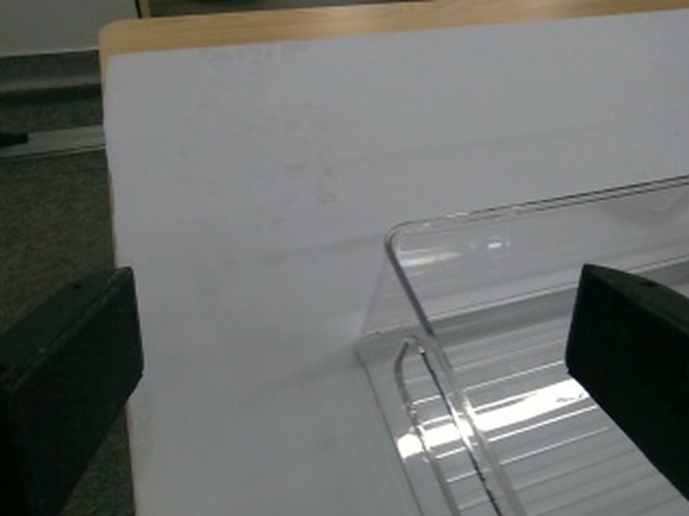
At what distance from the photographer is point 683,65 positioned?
1.458ft

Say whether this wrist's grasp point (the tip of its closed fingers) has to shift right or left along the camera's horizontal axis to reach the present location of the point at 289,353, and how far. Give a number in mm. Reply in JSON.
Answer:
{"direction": "left", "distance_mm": 26}

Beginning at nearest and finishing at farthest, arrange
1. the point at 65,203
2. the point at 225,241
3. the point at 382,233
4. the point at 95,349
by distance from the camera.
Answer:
the point at 95,349 → the point at 225,241 → the point at 382,233 → the point at 65,203

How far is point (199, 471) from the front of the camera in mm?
177

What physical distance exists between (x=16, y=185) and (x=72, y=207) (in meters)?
0.153

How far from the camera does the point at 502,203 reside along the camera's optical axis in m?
0.298

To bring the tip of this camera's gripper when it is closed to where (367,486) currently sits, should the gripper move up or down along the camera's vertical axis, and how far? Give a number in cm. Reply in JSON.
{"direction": "down", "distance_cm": 8.4}

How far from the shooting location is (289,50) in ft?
1.230

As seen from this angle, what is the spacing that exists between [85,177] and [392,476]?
3.570 ft

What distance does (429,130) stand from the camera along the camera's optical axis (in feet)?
1.100

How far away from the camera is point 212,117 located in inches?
12.27

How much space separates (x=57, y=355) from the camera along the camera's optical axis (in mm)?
63

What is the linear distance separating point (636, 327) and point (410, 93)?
1.023 feet

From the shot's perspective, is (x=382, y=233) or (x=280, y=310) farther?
(x=382, y=233)

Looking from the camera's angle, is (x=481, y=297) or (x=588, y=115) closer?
(x=481, y=297)

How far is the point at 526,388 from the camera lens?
0.222 m

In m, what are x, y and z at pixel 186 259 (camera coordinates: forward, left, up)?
(0.238, 0.083, -0.001)

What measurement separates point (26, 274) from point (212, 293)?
852mm

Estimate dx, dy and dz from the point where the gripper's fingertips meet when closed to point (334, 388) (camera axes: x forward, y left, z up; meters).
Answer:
(0.095, 0.005, -0.052)

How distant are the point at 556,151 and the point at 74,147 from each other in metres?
1.113

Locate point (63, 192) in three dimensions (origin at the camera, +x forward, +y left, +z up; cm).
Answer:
(100.0, 63.8, 14.9)

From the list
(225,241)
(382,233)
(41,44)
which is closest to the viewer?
(225,241)

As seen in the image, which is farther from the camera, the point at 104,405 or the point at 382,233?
the point at 382,233

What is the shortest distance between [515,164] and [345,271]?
0.506 feet

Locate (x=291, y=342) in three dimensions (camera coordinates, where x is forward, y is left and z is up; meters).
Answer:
(0.218, 0.025, -0.040)

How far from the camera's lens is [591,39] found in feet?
1.490

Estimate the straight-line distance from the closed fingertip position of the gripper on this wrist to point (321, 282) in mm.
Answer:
129
